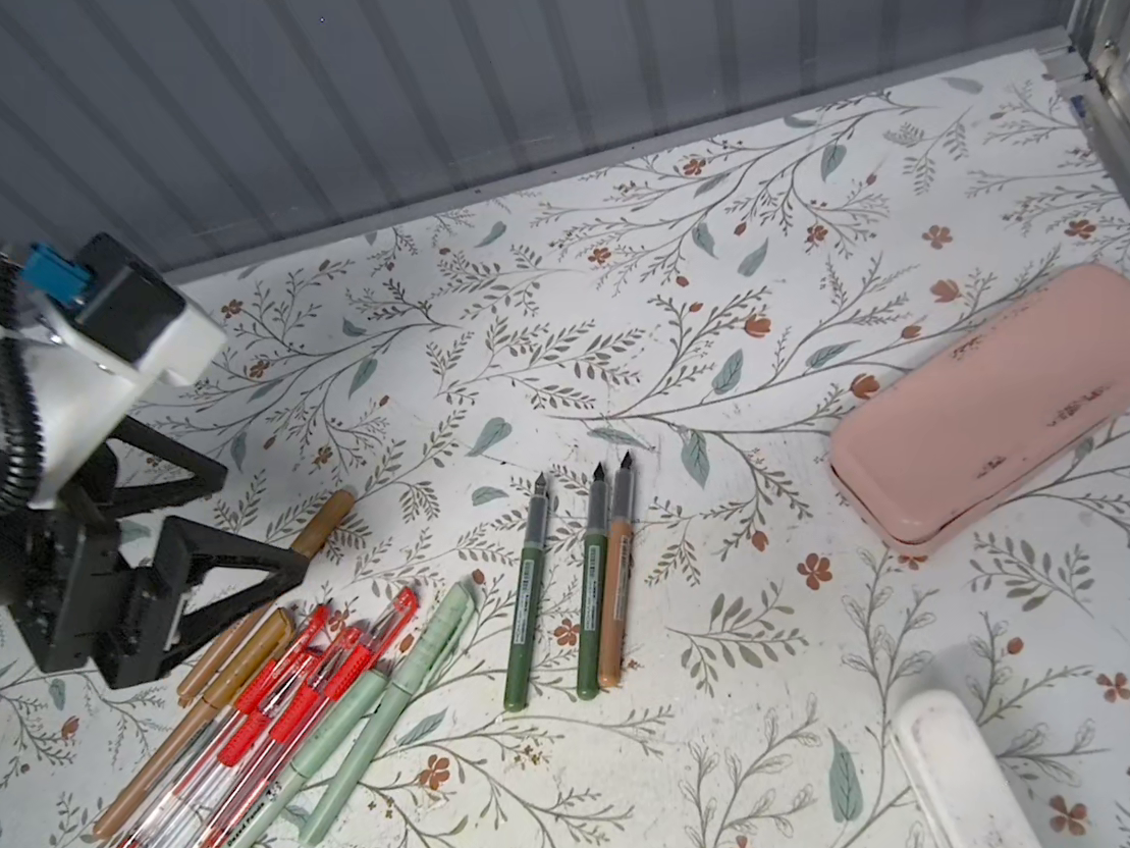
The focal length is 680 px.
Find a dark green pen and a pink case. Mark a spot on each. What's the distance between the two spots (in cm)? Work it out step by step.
Dark green pen: at (537, 504), depth: about 38.4 cm
Pink case: at (1080, 347), depth: about 32.0 cm
Difference in the image plane: about 27.4 cm
Depth difference = 38.4 - 32.0 = 6.4 cm
Total distance = sqrt(difference in the image plane^2 + depth difference^2) = sqrt(27.4^2 + 6.4^2) = 28.1 cm
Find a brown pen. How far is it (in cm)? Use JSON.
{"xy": [265, 643], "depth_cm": 38.3}
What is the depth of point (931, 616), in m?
0.315
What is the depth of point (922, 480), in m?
0.313
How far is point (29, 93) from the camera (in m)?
0.473
